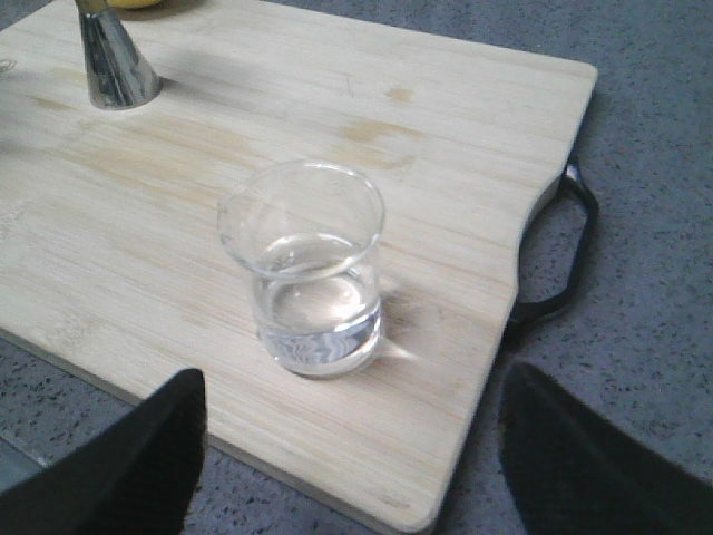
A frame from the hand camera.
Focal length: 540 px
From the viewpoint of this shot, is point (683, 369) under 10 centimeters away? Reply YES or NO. NO
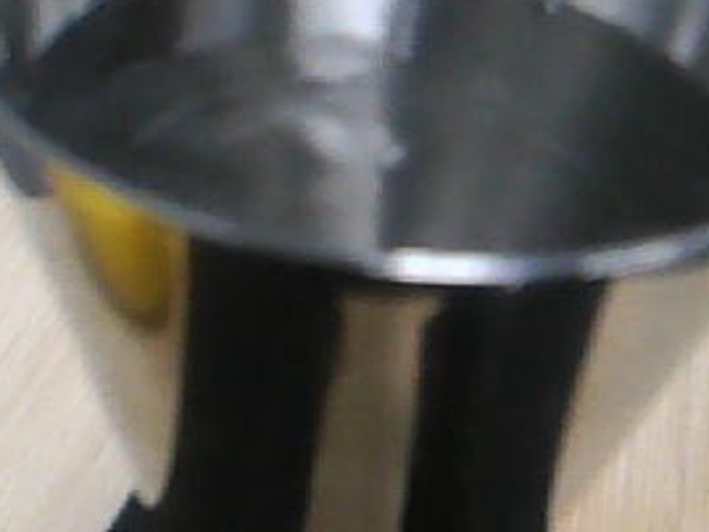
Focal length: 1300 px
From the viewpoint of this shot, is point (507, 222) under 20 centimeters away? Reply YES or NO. YES
